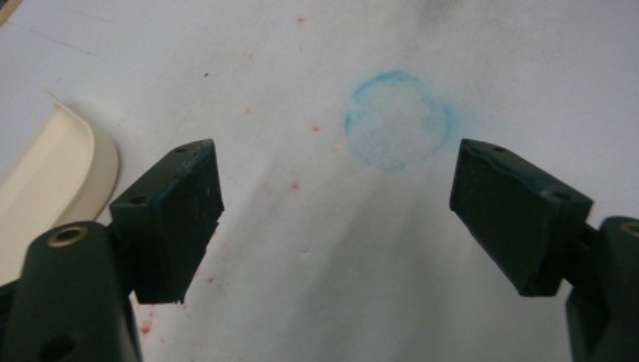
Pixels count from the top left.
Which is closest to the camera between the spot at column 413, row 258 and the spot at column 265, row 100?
spot at column 413, row 258
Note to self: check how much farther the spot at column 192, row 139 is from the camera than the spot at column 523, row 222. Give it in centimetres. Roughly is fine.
10
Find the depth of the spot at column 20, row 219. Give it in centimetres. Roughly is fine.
20
